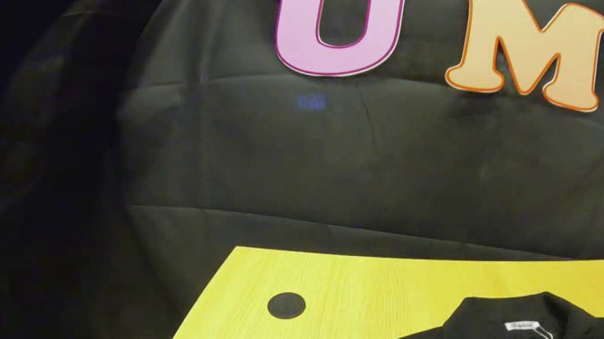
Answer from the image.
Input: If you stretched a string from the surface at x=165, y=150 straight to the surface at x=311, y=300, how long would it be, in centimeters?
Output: 55.5 centimetres.
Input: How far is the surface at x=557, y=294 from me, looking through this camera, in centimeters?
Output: 26.4 centimetres.
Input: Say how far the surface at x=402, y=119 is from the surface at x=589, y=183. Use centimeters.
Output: 43.4 centimetres.
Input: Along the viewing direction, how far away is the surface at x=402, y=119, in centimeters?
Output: 49.7 centimetres.
